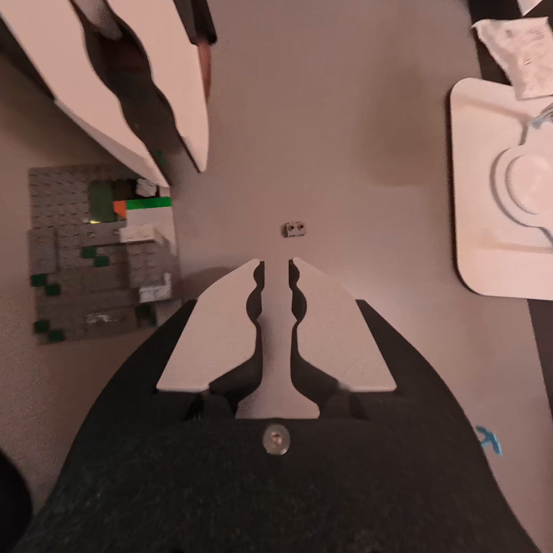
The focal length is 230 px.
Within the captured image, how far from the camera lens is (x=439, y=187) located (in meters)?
0.227

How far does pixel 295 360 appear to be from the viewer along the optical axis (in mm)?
75

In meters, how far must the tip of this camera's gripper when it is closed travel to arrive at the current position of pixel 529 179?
0.277

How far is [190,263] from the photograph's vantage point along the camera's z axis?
18.3 cm

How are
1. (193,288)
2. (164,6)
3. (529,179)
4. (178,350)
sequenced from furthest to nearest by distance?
1. (529,179)
2. (193,288)
3. (164,6)
4. (178,350)

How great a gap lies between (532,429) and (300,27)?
0.434m

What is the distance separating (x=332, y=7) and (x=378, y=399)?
349mm

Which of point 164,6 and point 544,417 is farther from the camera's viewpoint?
point 544,417

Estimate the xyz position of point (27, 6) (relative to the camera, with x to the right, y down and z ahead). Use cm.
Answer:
(-10.0, -10.9, 9.4)

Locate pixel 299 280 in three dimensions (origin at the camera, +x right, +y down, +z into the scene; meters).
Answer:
(0.011, 0.002, 0.107)

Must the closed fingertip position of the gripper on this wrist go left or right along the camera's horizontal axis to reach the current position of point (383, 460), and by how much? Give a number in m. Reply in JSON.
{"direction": "right", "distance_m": 0.021}

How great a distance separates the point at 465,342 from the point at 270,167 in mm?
236

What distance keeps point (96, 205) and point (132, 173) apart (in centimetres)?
3.6

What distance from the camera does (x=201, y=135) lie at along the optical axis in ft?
0.420

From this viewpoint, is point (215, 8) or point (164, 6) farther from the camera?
point (215, 8)

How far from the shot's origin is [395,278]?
20.9cm

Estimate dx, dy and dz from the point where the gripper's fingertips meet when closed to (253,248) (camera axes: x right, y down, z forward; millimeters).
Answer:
(-19, -15, 48)

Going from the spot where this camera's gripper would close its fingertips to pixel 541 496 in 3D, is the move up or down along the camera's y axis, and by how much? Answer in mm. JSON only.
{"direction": "down", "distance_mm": 203}

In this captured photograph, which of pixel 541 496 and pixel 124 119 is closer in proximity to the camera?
pixel 124 119

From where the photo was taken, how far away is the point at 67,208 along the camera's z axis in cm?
17.4

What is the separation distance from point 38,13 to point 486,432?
1.165 ft

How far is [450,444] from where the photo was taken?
0.171 feet

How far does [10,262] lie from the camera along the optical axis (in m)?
0.164

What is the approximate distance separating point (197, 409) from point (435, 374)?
0.068 metres

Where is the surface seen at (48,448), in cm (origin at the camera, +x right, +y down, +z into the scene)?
(-15.2, 11.5, 15.5)

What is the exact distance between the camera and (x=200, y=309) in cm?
9.0

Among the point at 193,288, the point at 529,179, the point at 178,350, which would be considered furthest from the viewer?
the point at 529,179
